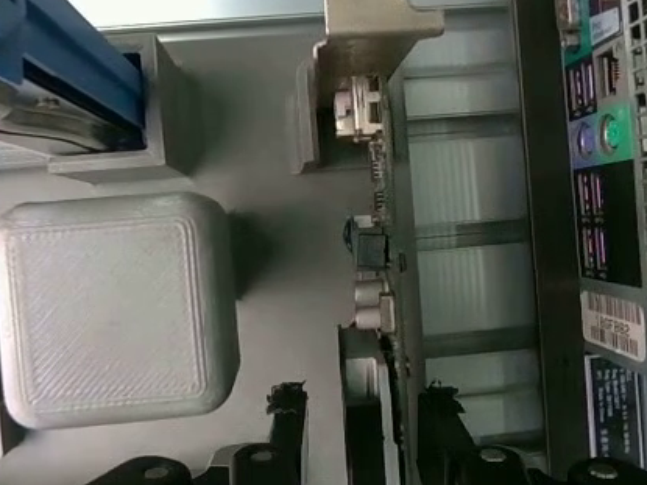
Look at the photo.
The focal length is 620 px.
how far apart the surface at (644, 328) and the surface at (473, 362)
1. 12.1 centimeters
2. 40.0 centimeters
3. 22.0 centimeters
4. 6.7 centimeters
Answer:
4
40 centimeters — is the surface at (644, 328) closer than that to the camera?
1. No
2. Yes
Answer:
2
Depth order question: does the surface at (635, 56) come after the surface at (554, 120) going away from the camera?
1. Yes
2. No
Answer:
2
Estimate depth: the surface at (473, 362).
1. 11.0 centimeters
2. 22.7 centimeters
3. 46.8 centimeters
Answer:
2
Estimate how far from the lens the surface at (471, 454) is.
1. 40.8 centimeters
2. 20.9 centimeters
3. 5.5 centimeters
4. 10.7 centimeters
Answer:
4
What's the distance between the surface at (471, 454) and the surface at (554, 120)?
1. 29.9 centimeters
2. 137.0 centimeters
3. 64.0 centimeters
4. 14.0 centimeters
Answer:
4
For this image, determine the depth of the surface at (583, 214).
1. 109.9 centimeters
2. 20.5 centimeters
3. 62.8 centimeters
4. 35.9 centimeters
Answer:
2
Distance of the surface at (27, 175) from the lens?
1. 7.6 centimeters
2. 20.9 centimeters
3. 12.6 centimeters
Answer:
2
